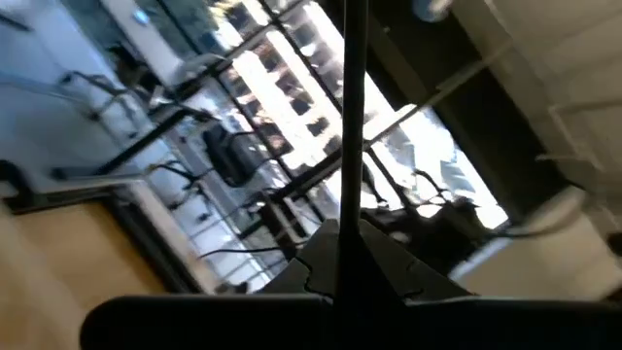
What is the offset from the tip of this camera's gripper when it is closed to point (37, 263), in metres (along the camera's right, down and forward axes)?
(-0.368, 0.092, 0.294)

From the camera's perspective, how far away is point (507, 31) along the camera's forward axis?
2630mm

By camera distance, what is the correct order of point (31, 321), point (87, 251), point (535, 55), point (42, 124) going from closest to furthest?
point (31, 321) → point (87, 251) → point (42, 124) → point (535, 55)

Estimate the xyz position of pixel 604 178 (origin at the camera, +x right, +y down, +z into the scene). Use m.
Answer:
(2.605, 0.003, 2.787)

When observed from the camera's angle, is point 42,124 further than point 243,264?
No

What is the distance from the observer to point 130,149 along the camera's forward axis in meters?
2.038

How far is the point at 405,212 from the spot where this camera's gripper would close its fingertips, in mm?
391

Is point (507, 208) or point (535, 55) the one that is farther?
point (507, 208)

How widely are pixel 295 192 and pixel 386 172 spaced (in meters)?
2.329

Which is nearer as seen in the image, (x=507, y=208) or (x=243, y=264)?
(x=243, y=264)

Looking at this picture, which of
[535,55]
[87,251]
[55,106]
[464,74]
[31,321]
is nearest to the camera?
[31,321]

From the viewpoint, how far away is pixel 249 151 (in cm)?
318.9

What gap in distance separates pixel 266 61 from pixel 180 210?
5.617 ft

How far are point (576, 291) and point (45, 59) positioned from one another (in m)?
4.903

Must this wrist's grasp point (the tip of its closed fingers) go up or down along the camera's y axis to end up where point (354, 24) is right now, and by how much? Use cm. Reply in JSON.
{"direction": "up", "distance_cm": 6.1}

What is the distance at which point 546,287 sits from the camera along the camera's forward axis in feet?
9.752

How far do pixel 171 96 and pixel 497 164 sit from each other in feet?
10.105

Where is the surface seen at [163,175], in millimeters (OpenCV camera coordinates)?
(-1332, -23, 2788)

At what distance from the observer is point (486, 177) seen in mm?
3224

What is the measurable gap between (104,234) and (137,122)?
2.716m

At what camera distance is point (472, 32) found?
2.978m

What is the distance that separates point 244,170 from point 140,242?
8.072 feet

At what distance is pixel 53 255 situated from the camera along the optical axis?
17.03 inches

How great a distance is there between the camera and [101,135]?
2321 mm

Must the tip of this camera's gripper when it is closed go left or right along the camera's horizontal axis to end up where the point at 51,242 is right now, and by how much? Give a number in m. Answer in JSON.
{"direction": "left", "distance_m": 0.382}

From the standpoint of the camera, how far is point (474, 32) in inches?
116.73

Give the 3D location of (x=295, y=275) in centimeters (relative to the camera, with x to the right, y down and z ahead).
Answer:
(-0.4, 2.1, 6.6)
